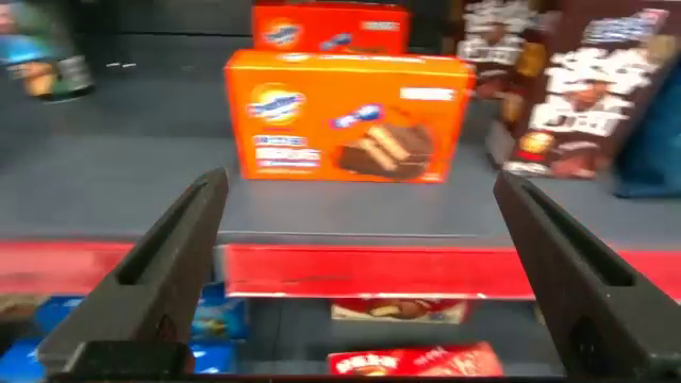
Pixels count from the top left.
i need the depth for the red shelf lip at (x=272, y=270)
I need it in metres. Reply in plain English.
Along the camera's viewing axis, the red shelf lip at (x=272, y=270) is 0.247 m out.
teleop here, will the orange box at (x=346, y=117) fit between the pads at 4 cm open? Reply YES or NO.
NO.
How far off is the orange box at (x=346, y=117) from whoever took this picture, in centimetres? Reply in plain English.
The camera is separated from the orange box at (x=346, y=117) by 25.5 cm.
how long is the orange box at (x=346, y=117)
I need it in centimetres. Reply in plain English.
A ruler laid along the orange box at (x=346, y=117) would read about 17.1 cm.
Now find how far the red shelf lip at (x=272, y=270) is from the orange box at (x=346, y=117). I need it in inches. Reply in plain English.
A string stretched from the orange box at (x=346, y=117) to the red shelf lip at (x=272, y=270) would measure 4.8 in.
